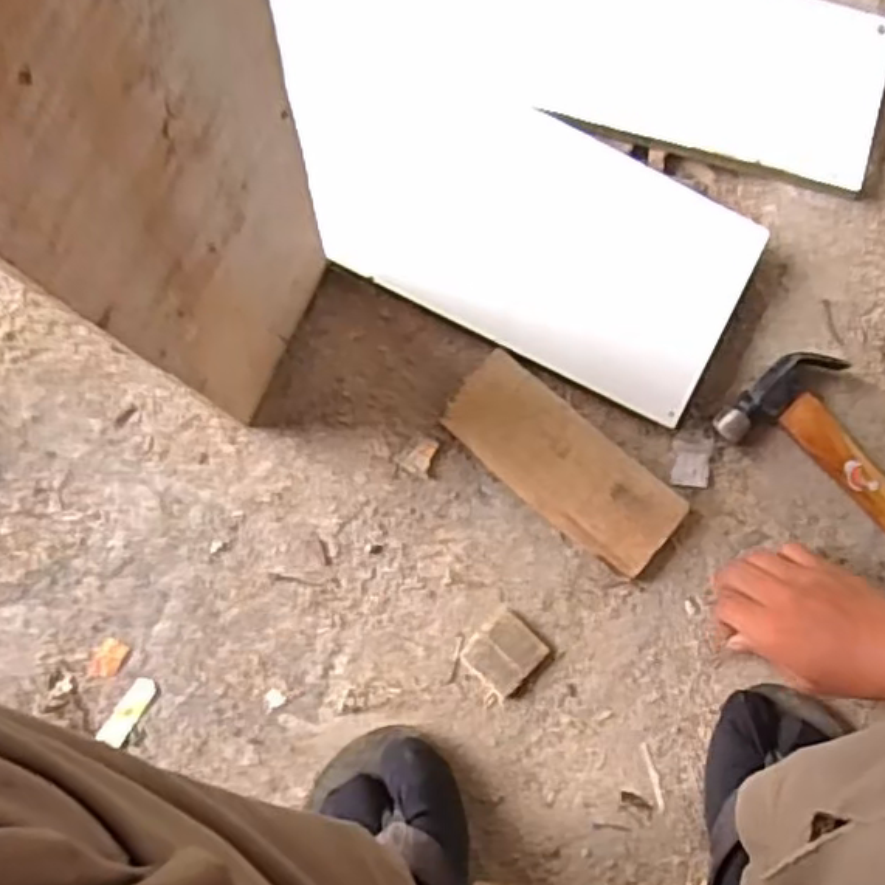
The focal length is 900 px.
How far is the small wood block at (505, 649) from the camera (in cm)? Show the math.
Opposite edges: (533, 628), (480, 685)
Physical size ≈ 5.3 cm
Apparent size = √((533 - 480)² + (685 - 628)²) = 78 px
Depth = focal length · physical size / apparent size = 900 · 5.3 / 78 = 61.2 cm
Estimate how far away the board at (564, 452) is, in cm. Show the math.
Opposite edges: (463, 380), (665, 548)
Physical size ≈ 17.9 cm
Apparent size = √((665 - 463)² + (548 - 380)²) = 263 px
Depth = focal length · physical size / apparent size = 900 · 17.9 / 263 = 61.3 cm
